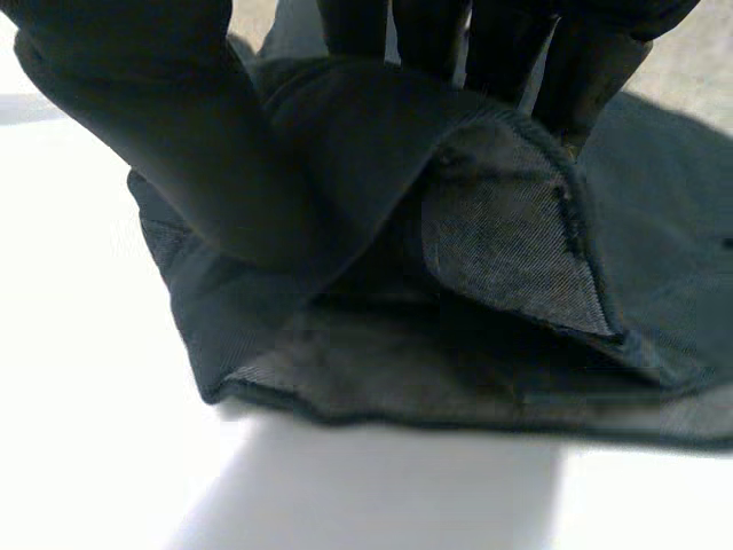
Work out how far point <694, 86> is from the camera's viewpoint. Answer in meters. 0.535 meters
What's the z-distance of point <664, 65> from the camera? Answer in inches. 21.2 inches
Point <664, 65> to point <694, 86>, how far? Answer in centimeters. 4.2 centimeters
